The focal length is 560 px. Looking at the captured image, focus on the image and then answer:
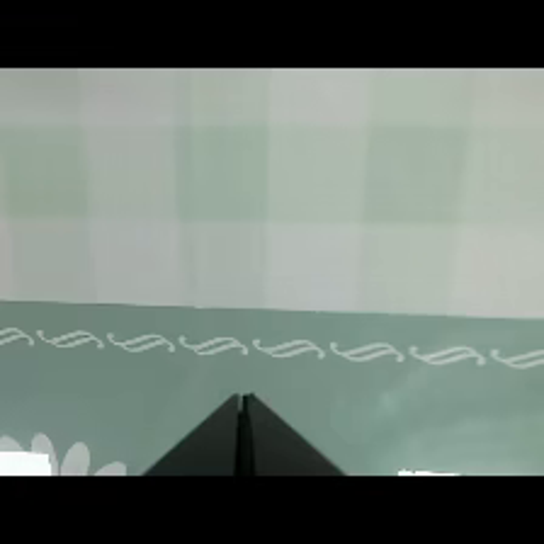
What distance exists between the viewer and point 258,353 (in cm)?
27.8

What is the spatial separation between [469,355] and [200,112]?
0.552ft

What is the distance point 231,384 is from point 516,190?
158 mm

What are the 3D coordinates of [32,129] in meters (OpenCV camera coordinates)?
(-0.093, -0.079, 0.255)

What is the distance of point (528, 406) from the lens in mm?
269

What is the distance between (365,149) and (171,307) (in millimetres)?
117

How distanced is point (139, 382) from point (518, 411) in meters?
0.19

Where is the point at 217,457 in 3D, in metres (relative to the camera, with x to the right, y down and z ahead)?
(-0.005, 0.039, 0.141)

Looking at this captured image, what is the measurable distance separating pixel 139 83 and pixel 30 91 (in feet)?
0.17

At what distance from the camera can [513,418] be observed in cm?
27.2

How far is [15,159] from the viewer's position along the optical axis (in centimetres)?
26.0

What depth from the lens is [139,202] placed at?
0.854ft

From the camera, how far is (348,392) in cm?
27.8

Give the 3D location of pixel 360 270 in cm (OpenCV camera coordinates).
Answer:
(5.8, -1.5, 25.8)

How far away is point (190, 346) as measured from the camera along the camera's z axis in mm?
281

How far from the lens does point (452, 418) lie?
27.6cm

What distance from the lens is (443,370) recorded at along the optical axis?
0.881 feet

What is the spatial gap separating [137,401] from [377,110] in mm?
184
